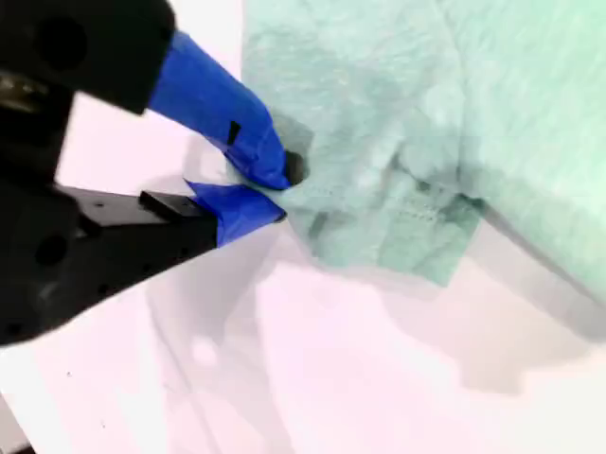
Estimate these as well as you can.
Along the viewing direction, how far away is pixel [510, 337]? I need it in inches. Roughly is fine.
3 inches

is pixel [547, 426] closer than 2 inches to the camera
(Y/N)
N

